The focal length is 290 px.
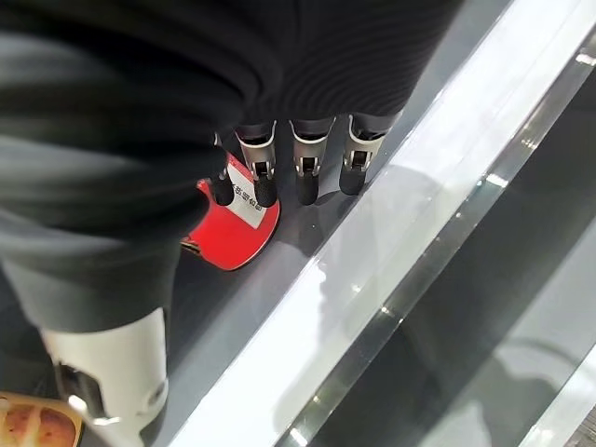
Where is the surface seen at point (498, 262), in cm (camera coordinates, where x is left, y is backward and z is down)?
(-10.9, -14.7, 1.2)

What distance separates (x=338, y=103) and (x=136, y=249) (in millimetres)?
59

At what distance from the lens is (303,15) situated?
1.86 inches

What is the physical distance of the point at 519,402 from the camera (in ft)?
0.44

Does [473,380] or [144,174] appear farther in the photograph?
[473,380]

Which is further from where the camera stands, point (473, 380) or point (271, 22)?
point (473, 380)

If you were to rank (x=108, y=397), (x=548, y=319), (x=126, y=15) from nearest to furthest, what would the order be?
(x=126, y=15) → (x=108, y=397) → (x=548, y=319)

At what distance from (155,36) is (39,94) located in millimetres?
16

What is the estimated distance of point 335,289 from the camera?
0.11 metres

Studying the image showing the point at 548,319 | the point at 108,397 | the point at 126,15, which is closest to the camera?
the point at 126,15

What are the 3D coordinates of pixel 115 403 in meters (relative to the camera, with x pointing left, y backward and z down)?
(0.038, -0.066, 0.038)

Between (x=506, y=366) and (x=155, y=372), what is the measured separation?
15.5 centimetres

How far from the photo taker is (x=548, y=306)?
138mm

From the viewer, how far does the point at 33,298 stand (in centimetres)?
4.9

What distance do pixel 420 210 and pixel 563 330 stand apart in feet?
0.32

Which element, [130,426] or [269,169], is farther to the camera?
[269,169]

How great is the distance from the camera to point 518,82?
0.12 metres

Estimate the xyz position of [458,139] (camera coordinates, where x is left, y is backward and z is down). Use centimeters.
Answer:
(-7.4, -12.4, -4.2)

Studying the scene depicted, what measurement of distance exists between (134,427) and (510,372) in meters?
0.16

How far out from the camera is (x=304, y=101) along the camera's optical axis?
7.0 cm

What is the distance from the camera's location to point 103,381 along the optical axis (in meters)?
0.06

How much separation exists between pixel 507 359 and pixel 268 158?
0.15 m

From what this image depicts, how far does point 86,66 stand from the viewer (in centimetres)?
3.6
